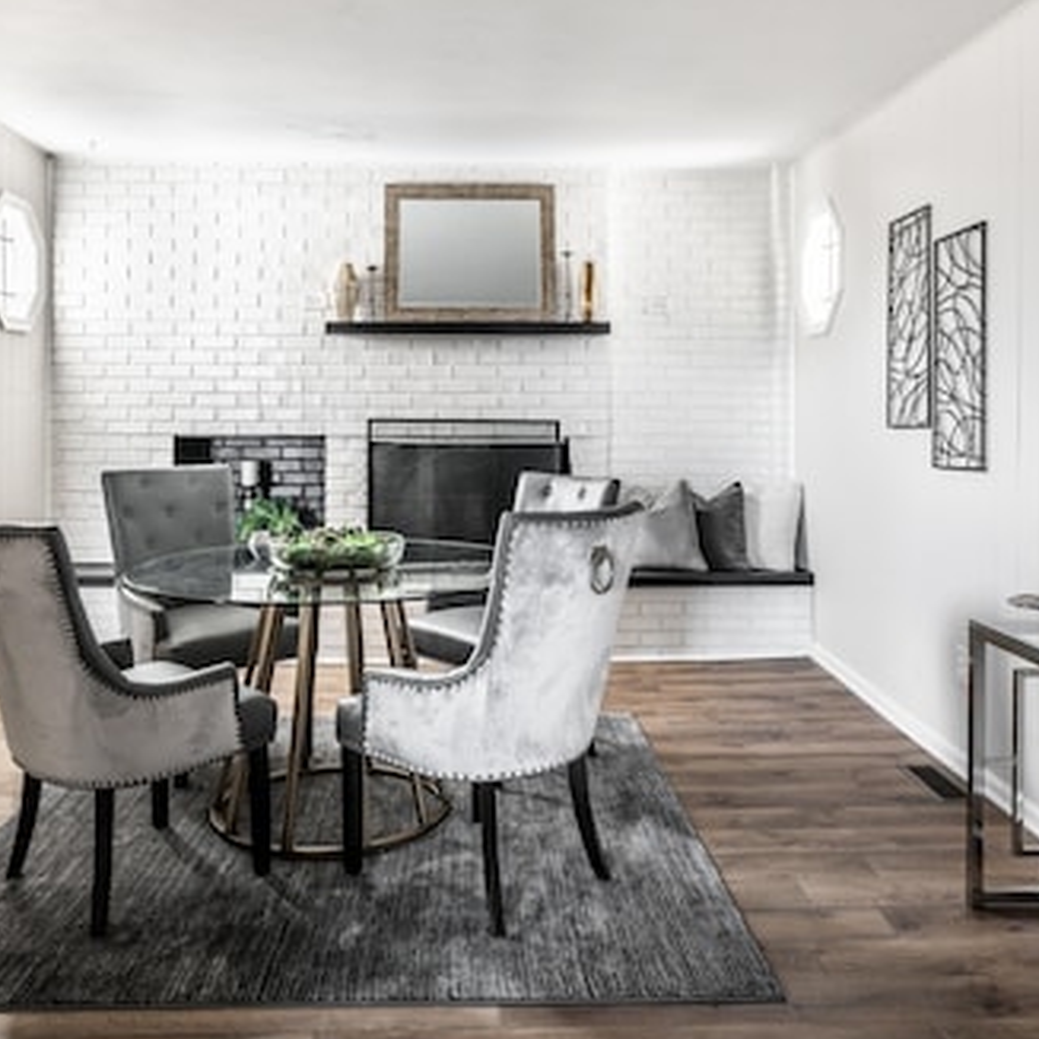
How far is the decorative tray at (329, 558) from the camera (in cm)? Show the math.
Edges: (271, 555), (403, 555)
Actual size: about 35.0 cm
Size in the image = 403 - 271 = 132 px
Focal length: about 1120 px
Distance from the camera = focal length * actual size / size in the image = 1120 * 35.0 / 132 = 297.0 cm
